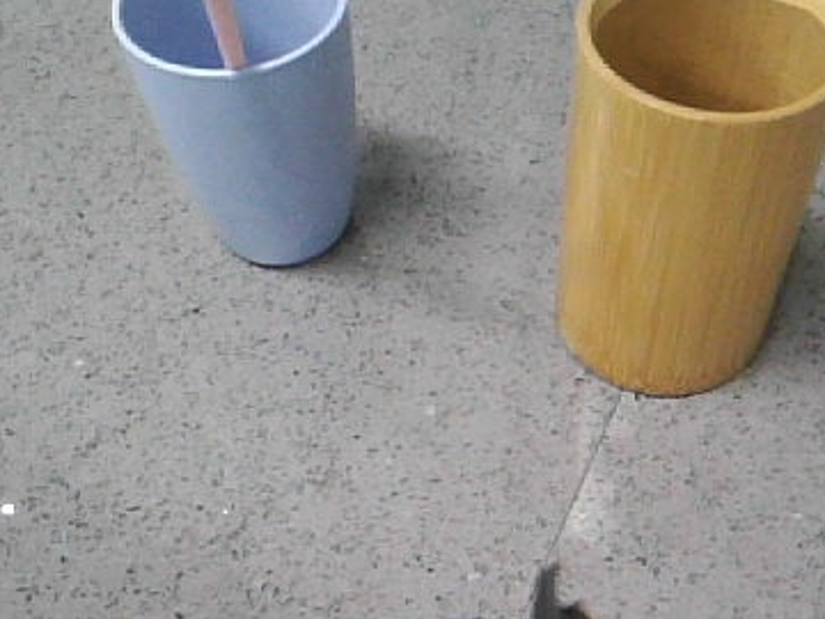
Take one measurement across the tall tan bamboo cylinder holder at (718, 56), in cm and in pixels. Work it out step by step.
True span: about 7.6 cm
Opposite edges: (569, 133), (803, 208)
Span in pixels = sqrt((803 - 569)^2 + (208 - 133)^2) = 246 px
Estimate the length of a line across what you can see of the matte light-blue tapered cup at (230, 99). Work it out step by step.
True span: about 7.0 cm
Opposite edges: (149, 105), (355, 90)
Span in pixels = sqrt((355 - 149)^2 + (105 - 90)^2) = 207 px
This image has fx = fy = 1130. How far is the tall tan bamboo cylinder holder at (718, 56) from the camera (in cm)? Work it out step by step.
Depth = focal length * true span / span in pixels = 1130 * 7.6 / 246 = 34.9 cm
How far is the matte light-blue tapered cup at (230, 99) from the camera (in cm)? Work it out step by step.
Depth = focal length * true span / span in pixels = 1130 * 7.0 / 207 = 38.2 cm
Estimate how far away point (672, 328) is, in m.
0.383
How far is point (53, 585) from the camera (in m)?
0.371
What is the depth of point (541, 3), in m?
0.553
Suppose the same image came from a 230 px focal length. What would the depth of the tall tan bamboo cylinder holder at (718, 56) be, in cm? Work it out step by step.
Depth = focal length * true span / span in pixels = 230 * 7.6 / 246 = 7.1 cm
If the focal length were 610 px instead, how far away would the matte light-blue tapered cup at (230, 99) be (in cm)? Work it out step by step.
Depth = focal length * true span / span in pixels = 610 * 7.0 / 207 = 20.6 cm
